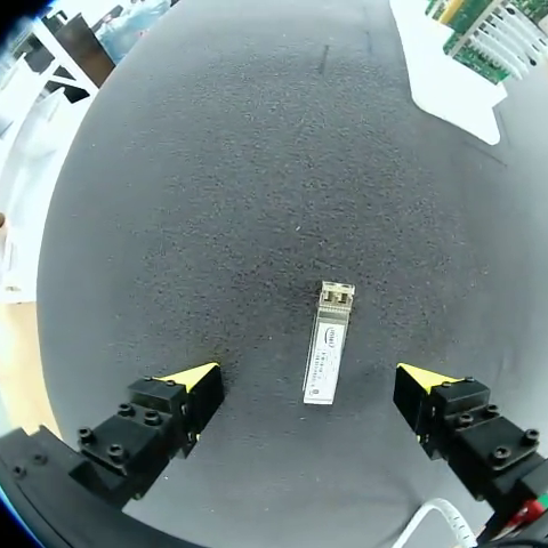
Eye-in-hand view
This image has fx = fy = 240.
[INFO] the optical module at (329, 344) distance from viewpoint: 10.0cm.
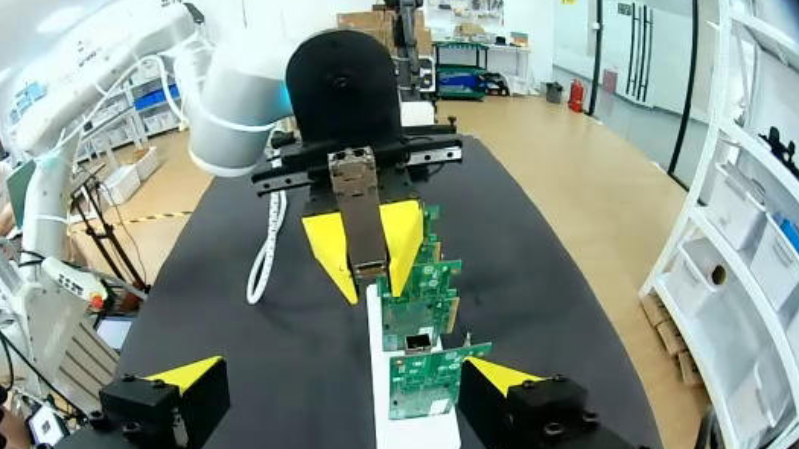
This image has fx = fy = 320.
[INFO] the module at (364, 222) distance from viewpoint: 11.2cm.
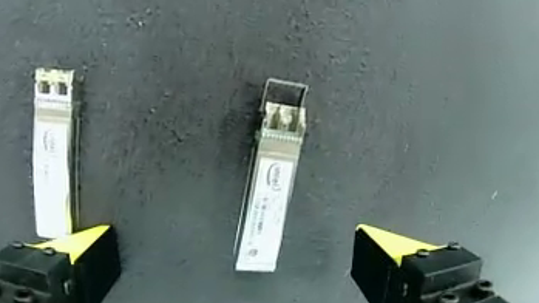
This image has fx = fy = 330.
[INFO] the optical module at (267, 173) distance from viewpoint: 9.9cm.
